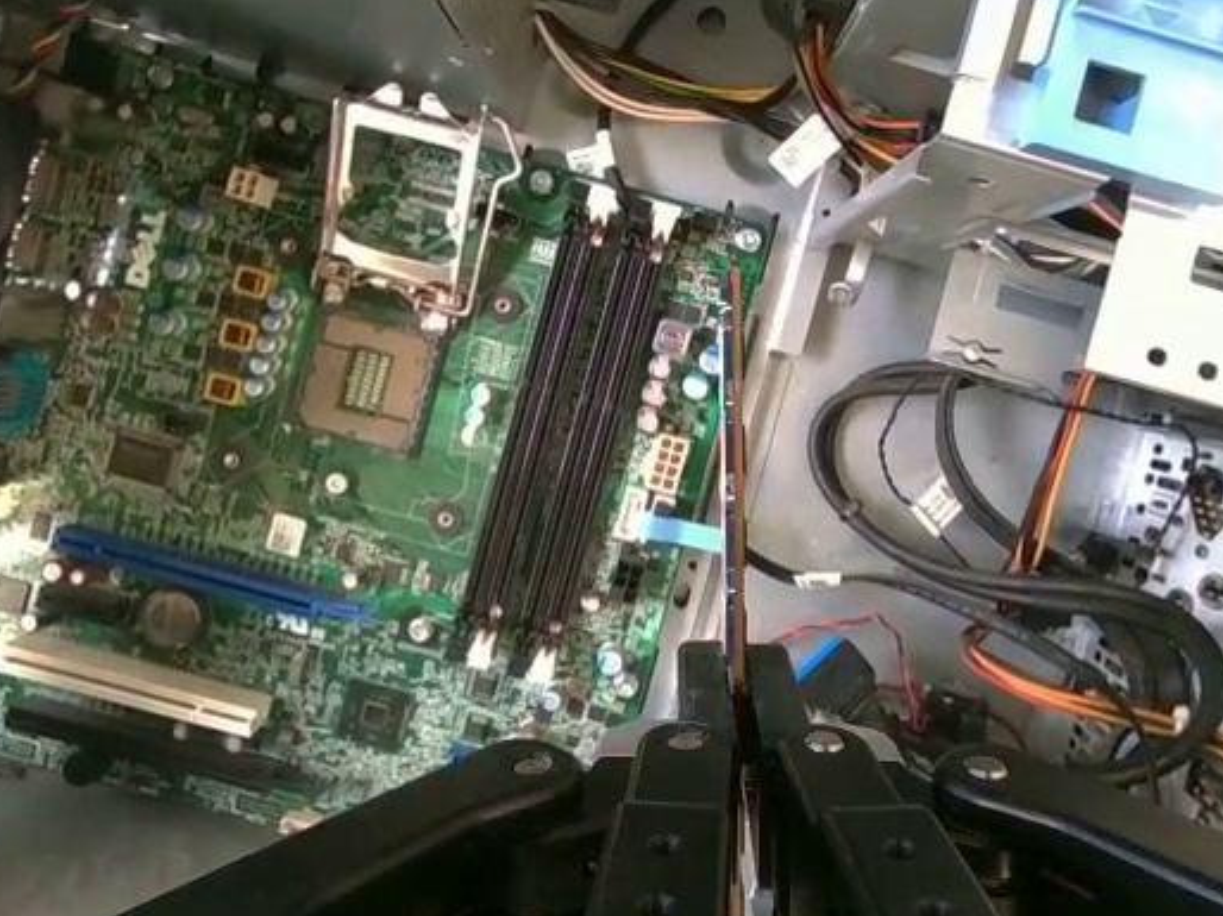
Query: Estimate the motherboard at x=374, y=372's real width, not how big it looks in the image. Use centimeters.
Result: Looks like 21.1cm.
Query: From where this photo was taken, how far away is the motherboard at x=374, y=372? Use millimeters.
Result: Roughly 316mm.
